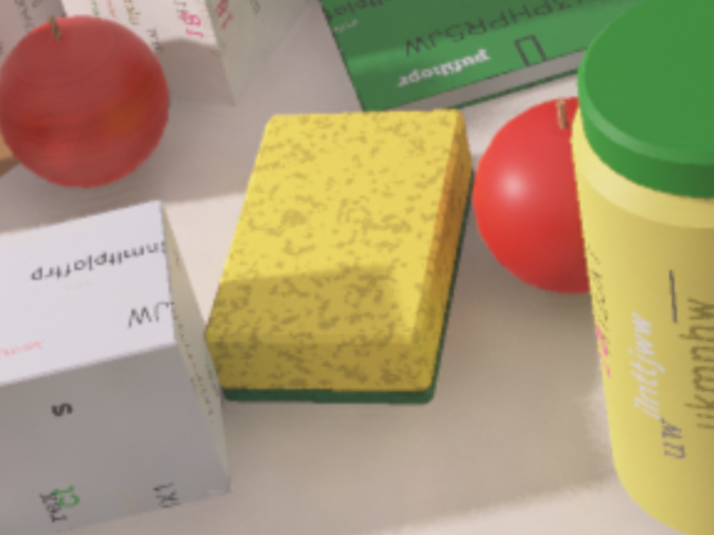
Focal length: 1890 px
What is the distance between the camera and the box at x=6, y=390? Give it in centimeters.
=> 55
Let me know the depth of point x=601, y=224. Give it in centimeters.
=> 48
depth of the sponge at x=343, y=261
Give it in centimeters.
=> 62
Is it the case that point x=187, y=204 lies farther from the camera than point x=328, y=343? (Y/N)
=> Y
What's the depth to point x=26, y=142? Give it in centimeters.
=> 68
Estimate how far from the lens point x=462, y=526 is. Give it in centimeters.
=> 57
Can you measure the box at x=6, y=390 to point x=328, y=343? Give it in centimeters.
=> 10
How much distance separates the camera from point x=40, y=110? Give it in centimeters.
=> 67
